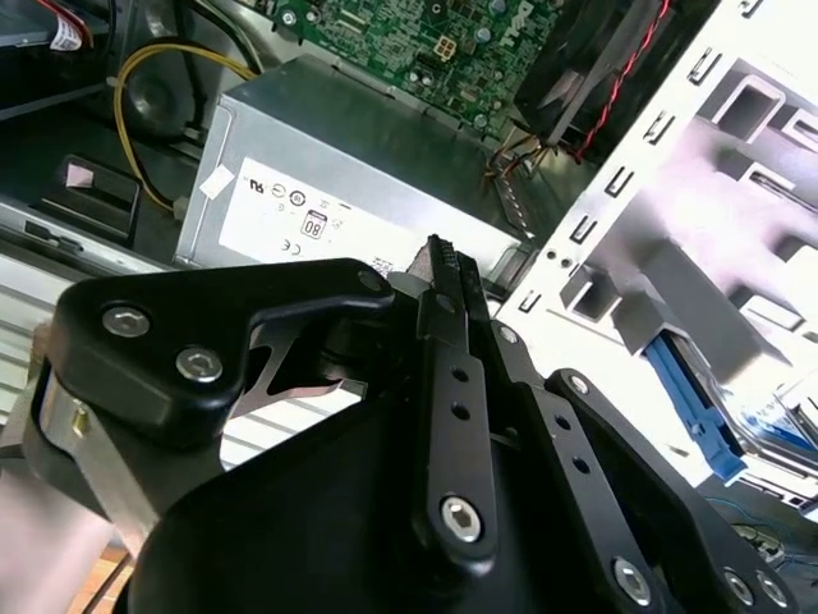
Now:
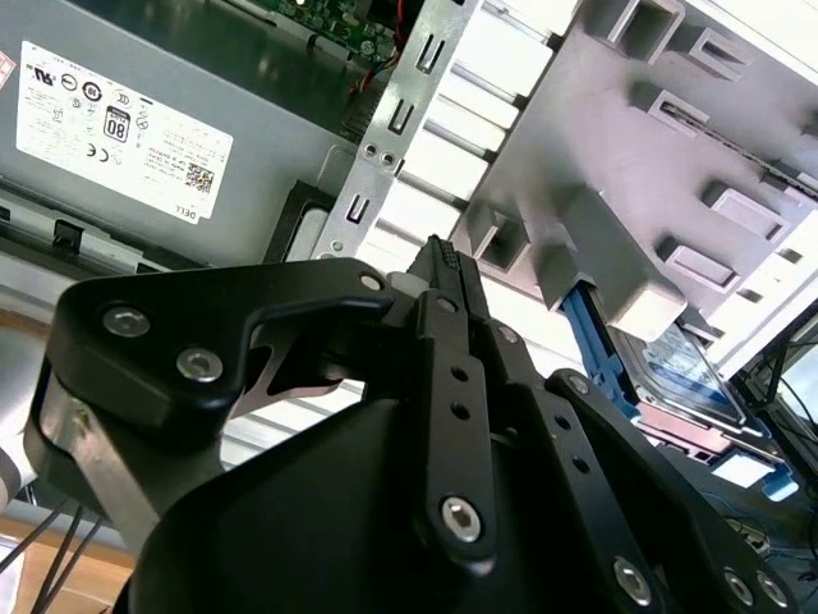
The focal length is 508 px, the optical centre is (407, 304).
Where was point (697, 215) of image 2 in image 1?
[772, 268]
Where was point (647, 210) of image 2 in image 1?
[726, 263]
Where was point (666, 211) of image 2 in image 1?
[743, 264]
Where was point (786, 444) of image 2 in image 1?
hidden
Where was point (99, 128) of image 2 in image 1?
[297, 227]
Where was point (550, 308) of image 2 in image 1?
[633, 354]
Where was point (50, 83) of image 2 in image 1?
[261, 192]
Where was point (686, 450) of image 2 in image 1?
[782, 496]
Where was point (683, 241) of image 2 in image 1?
[757, 291]
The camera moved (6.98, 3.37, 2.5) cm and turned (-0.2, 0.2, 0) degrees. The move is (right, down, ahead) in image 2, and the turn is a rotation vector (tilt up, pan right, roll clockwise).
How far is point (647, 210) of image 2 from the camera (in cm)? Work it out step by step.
Same point in image 1: (726, 263)
Lens distortion: small
With the camera's turn undone = (726, 263) rotated by (0.2, -0.2, 0) degrees = (724, 261)
Parallax in x = 724 - 647 = 77 px
Pixels from centre = 724 - 407 = 317 px
Depth = (focal length * move right - pixels from centre * move ahead) / parallax = (508 * 6.98 - 317 * 2.5) / 77 = (3545.84 - 792.5) / 77 = 2753.34 / 77 = 35.8 cm
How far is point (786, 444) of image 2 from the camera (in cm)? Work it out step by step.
Same point in image 1: hidden, so can't triangulate
Depth by eye ~ 100.8 cm
